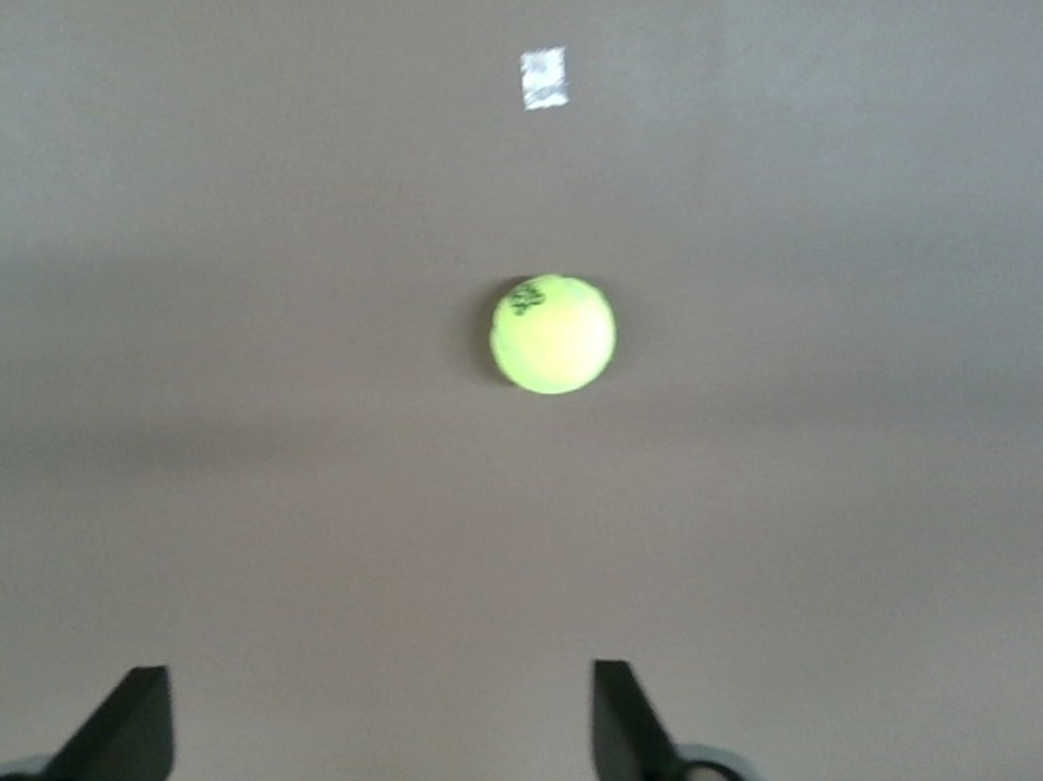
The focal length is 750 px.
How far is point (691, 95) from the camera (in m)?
0.418
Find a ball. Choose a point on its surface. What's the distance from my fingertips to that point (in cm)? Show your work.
Where the fingertips would meet: pixel (385, 684), depth ~ 16.4 cm
Ball: pixel (552, 326), depth ~ 41.1 cm
Ahead = object depth - fingertip depth = 41.1 - 16.4 = 24.7 cm
Right of the fingertips ~ 7.6 cm
Down from the fingertips ~ -10.3 cm
Total distance = sqrt(ahead**2 + right**2 + down**2) = sqrt(24.7**2 + 7.6**2 + (-10.3)**2) = 27.8 cm
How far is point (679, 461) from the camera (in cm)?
48.8
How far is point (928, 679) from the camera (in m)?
0.549
